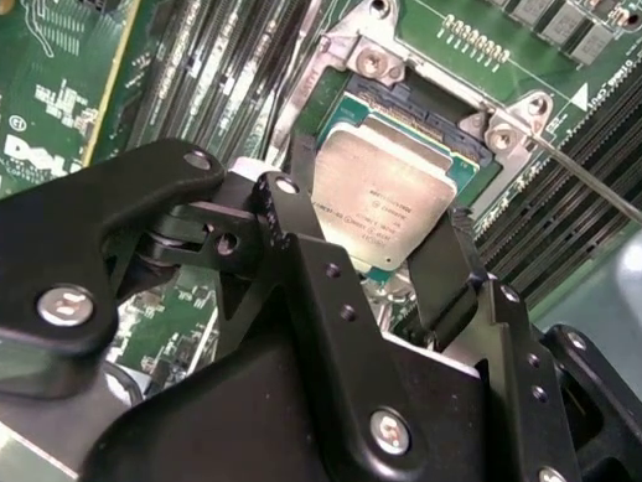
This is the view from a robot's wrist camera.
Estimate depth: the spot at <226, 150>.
Approx. 15.7 cm
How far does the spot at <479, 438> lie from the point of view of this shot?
Approx. 8.0 cm
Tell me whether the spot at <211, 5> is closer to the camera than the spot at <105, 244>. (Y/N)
N
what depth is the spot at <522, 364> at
Approx. 9.2 cm
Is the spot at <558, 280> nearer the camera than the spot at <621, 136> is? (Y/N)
N
